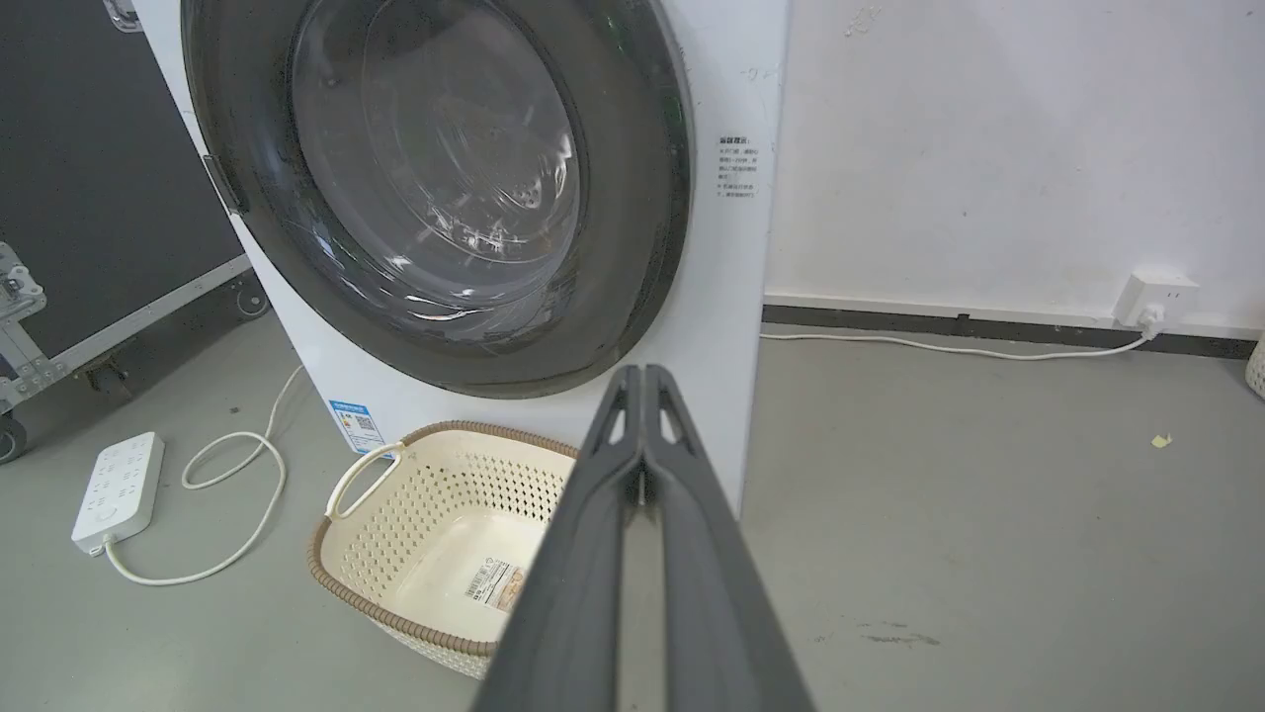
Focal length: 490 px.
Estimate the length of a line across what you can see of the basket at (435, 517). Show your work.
Physical size ~ 26.0 cm
Opposite edges: (386, 633), (476, 422)
Size in the image = sqrt((476 - 386)**2 + (633 - 422)**2) = 229 px
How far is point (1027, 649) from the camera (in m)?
0.50
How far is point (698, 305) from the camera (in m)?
0.46
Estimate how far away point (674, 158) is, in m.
0.34
